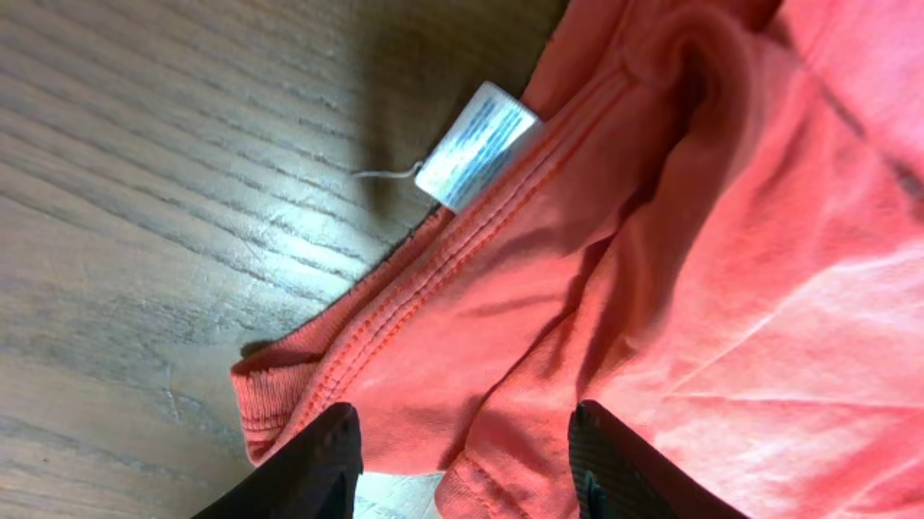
How wide is the small white tag from the gripper's point of view? 1.7 cm
Along its longest axis, how long is the small white tag? 3.3 cm
What's the range from the camera to the small white tag? 12.3 cm
